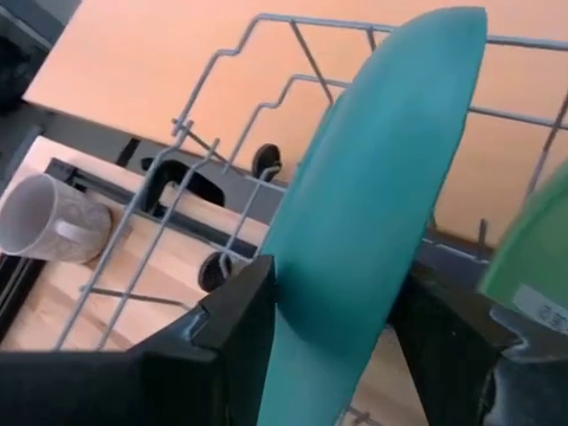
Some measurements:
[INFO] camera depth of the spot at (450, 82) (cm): 8.3
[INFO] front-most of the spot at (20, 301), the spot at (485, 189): spot at (485, 189)
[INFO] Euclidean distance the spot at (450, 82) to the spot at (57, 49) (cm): 89.1
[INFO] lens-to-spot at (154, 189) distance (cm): 48.4
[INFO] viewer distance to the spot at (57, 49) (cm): 76.7
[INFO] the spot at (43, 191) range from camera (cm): 49.3
